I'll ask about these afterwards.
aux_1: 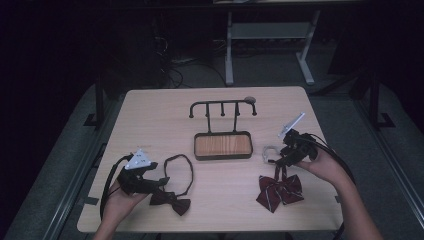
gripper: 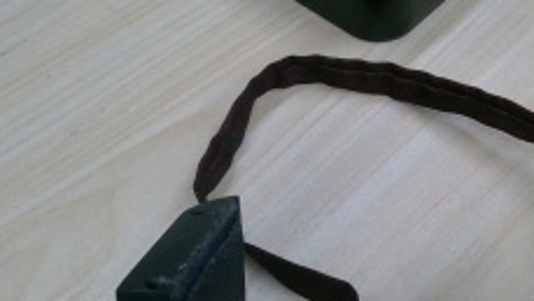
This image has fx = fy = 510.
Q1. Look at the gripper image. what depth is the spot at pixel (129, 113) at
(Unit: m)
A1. 0.211 m.

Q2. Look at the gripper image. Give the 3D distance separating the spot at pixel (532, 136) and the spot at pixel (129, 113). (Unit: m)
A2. 0.156 m.

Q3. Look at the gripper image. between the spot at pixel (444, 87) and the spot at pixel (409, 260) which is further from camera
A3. The spot at pixel (444, 87).

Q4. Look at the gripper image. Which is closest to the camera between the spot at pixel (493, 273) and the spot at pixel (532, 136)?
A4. The spot at pixel (493, 273).

